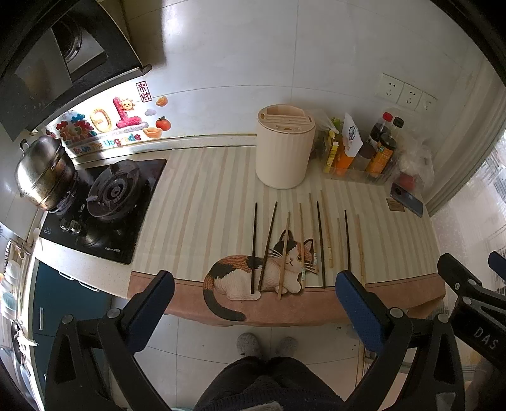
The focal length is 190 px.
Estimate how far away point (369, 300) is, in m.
0.076
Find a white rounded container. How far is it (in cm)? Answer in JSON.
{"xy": [285, 130], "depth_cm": 37.4}
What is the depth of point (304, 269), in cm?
41.9
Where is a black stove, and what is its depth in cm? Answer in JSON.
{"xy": [99, 218], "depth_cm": 43.8}
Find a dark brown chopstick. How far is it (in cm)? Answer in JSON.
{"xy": [266, 254], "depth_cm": 43.7}
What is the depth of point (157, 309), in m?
0.084
